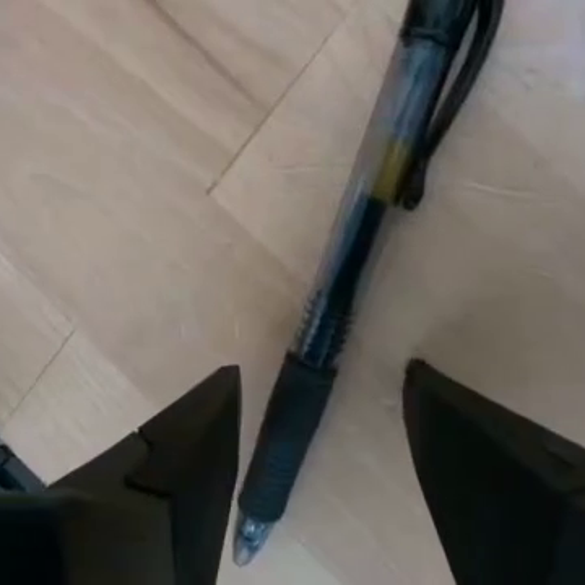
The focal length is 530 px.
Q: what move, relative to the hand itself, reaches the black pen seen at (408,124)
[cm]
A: right 1.3 cm; up 5.2 cm; back 0.1 cm
